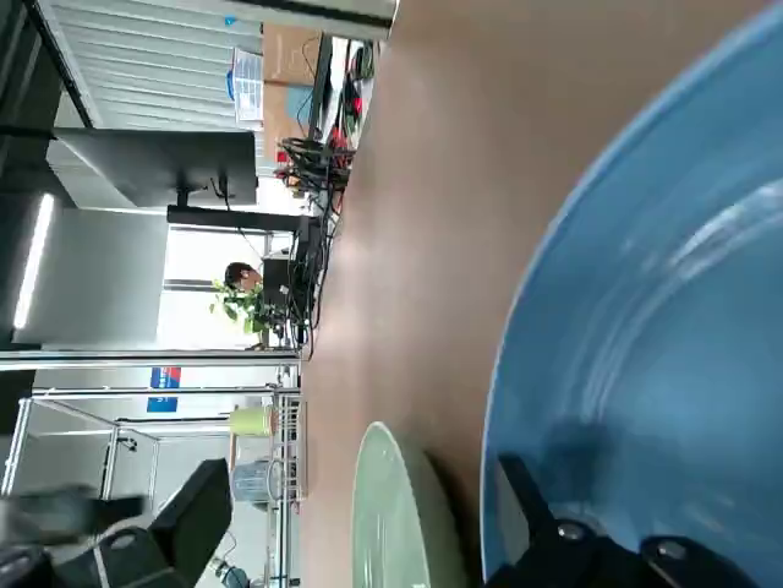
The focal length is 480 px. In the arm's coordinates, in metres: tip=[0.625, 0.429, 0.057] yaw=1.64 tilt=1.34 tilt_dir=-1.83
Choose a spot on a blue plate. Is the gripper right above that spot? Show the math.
Blue plate: pixel (638, 397)
Going straight down, the gripper lands at: (535, 455)
Offset right in the picture ≈ 0.057 m
Offset up in the picture ≈ 0.020 m
Picture right, in the arm's axes = (cos(yaw), sin(yaw)) = (cos(1.64), sin(1.64)) = (-0.069, 0.998)
Picture up, in the arm's axes = (-sin(yaw), cos(yaw)) = (-0.998, -0.069)
Move = offset right · picture right + offset up · picture up = 0.057 · (-0.069, 0.998) + 0.020 · (-0.998, -0.069) = (-0.024, 0.056) m
Target = tip + move = (0.625, 0.429) + (-0.024, 0.056) = (0.601, 0.485) m
Distance to move = √((-0.024)² + 0.056²) = 0.061 m
Lined up (within 0.02 m)? 0.061 ≥ 0.02, so no
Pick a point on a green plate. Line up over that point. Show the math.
Green plate: pixel (406, 545)
Going straight down, the gripper lands at: (535, 455)
Offset right in the picture ≈ -0.159 m
Offset up in the picture ≈ -0.074 m
Picture right, in the arm's axes = (cos(yaw), sin(yaw)) = (cos(1.64), sin(1.64)) = (-0.069, 0.998)
Picture up, in the arm's axes = (-sin(yaw), cos(yaw)) = (-0.998, -0.069)
Move = offset right · picture right + offset up · picture up = -0.159 · (-0.069, 0.998) + (-0.074) · (-0.998, -0.069) = (0.085, -0.154) m
Target = tip + move = (0.625, 0.429) + (0.085, -0.154) = (0.710, 0.275) m
Distance to move = √(0.085² + (-0.154)²) = 0.176 m
Lined up already (within 0.02 m)? 0.176 ≥ 0.02, so no
